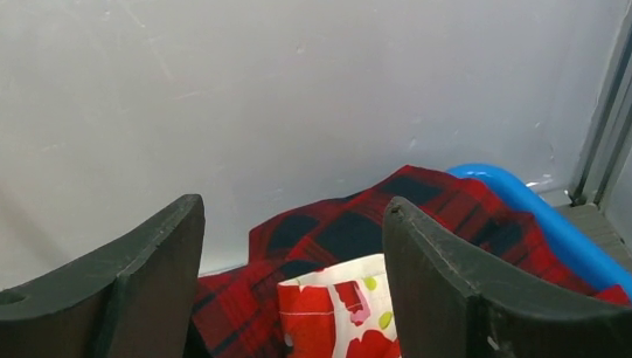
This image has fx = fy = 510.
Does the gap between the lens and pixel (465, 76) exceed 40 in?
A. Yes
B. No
B
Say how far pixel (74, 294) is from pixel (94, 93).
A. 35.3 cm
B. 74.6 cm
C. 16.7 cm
A
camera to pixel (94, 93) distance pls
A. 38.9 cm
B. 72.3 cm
A
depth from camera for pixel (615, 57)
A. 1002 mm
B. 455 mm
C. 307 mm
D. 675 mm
B
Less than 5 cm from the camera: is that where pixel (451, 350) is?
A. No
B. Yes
A
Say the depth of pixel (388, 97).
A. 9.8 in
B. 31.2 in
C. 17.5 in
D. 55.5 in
C
